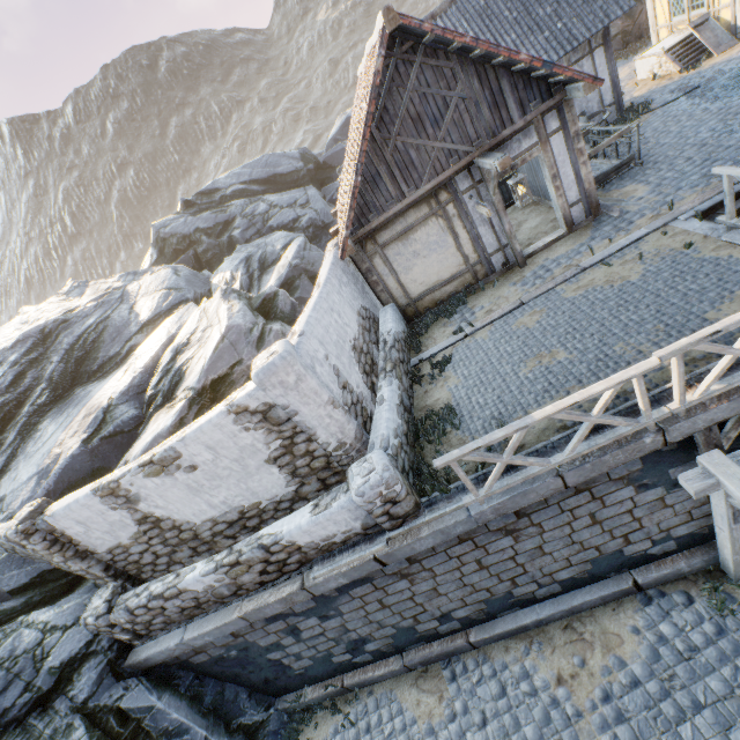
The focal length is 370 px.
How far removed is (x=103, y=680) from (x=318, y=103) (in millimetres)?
76717

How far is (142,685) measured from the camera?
7270mm

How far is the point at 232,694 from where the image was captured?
792 centimetres

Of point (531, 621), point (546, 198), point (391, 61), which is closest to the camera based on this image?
point (531, 621)

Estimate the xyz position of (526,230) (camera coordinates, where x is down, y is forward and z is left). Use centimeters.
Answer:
(-414, 1100, -466)

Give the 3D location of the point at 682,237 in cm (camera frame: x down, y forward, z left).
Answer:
(-260, 726, -614)

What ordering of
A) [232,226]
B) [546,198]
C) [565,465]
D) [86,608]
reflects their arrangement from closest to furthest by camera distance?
1. [565,465]
2. [86,608]
3. [546,198]
4. [232,226]

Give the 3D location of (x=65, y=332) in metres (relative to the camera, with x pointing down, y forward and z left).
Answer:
(-1.69, 16.62, 13.69)

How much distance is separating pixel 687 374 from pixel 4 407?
20183 mm

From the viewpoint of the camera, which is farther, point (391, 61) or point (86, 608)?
point (86, 608)

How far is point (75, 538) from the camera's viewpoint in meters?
7.12

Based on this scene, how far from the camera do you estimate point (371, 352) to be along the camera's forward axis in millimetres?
8641

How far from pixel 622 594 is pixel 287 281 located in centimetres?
1522

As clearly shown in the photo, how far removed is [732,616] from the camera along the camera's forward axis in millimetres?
5672

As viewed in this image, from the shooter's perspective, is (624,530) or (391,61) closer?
(624,530)

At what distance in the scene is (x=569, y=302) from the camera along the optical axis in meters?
7.74

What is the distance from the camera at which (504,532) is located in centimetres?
610

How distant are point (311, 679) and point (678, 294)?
1039 centimetres

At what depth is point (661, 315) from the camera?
624cm

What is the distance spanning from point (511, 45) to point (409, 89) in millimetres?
7081

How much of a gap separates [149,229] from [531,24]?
8381 centimetres

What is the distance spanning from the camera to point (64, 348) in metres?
15.7

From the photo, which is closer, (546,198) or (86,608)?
(86,608)
